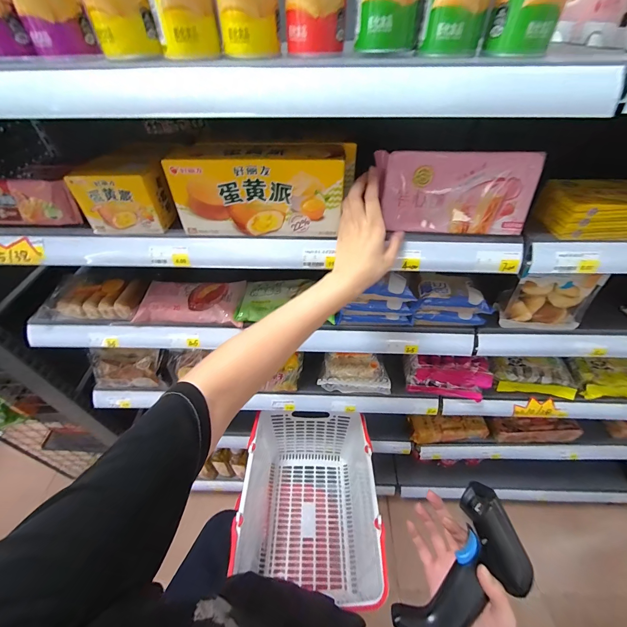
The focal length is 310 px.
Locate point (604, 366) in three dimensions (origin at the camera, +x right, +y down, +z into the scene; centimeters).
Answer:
(71.4, 12.9, 74.9)

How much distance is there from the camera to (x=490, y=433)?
930mm

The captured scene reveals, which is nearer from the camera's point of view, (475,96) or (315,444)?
(475,96)

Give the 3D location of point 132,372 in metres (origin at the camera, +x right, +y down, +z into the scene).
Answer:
(-0.440, 0.143, 0.745)

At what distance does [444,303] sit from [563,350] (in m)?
0.25

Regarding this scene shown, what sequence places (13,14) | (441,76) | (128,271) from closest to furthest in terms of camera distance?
1. (441,76)
2. (13,14)
3. (128,271)

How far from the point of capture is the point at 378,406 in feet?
2.54

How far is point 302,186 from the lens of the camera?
0.40 meters

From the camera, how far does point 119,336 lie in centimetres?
59.8

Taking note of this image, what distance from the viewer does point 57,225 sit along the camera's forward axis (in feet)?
1.55

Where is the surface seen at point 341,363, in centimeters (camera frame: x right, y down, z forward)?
(6.9, 12.3, 74.9)

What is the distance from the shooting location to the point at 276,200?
0.41m

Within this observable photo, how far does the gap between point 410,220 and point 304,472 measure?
2.711 ft

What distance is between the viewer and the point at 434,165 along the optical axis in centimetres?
40.5

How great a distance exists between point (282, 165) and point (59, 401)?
0.83 metres

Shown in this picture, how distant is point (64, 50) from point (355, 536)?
1081mm

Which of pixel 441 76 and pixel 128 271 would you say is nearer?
pixel 441 76

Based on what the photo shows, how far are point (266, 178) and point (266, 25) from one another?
14.8 centimetres

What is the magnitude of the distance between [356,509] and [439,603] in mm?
597

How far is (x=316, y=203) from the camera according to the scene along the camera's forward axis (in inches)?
16.24

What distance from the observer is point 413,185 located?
42.0 centimetres

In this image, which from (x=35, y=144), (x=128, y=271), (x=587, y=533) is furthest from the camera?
(x=587, y=533)

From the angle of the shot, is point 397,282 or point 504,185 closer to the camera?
point 504,185
